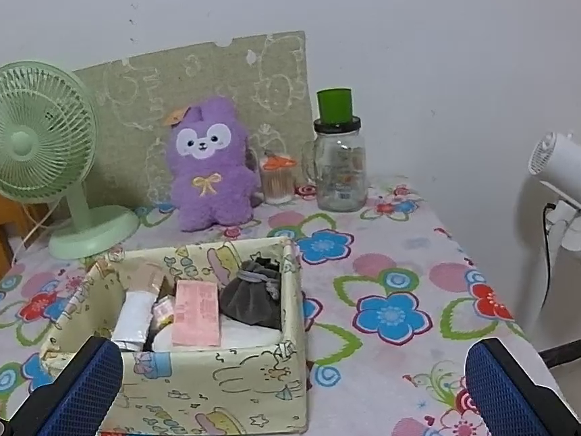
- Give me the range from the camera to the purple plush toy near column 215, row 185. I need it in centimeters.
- 62.6 cm.
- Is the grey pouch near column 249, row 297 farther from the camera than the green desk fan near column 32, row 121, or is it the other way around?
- The green desk fan.
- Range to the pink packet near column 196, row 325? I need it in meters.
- 0.328 m.
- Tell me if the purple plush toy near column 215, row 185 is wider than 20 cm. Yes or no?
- No.
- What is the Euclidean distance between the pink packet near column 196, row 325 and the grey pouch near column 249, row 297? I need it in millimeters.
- 52 mm.
